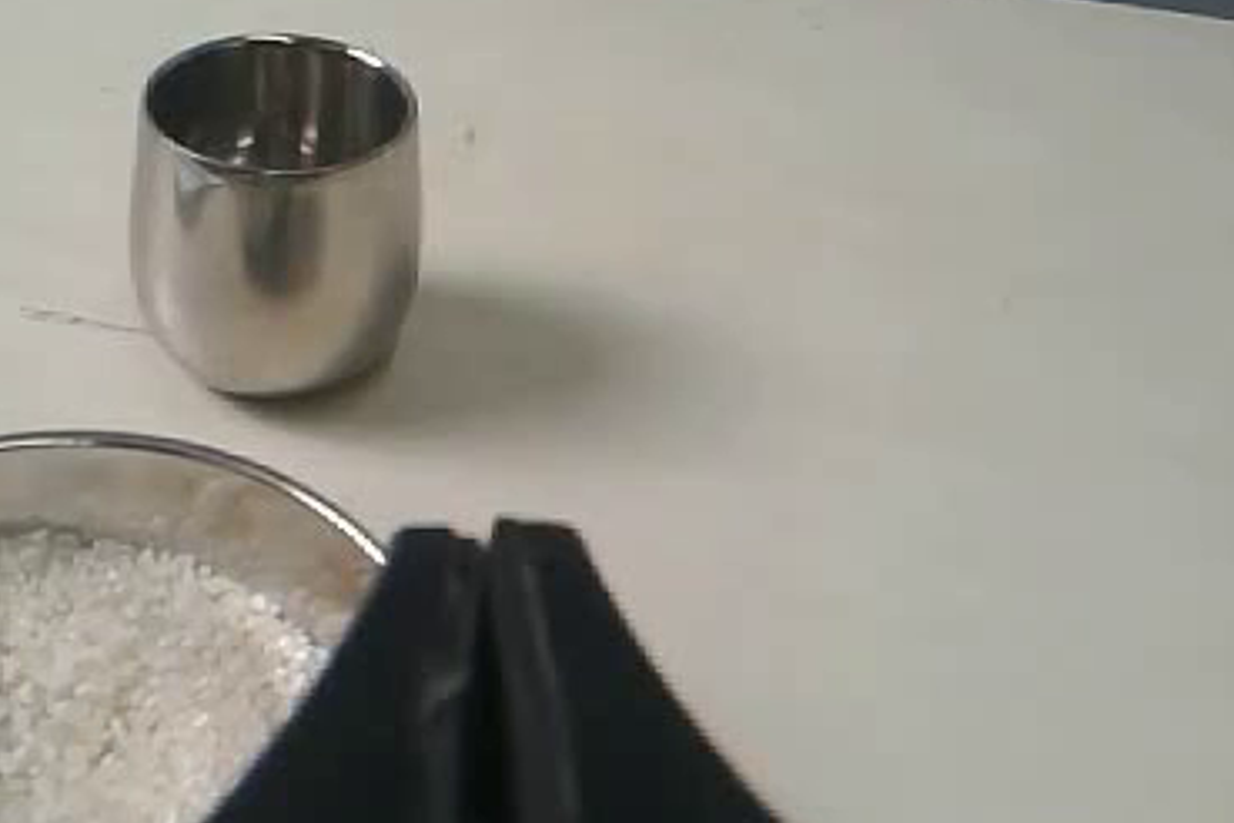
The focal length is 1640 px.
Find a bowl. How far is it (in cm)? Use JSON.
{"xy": [202, 503], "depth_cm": 31.4}
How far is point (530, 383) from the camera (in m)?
0.44
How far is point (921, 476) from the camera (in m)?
0.42
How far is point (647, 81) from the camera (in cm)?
58.2
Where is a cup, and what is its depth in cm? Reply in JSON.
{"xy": [275, 189], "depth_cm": 37.5}
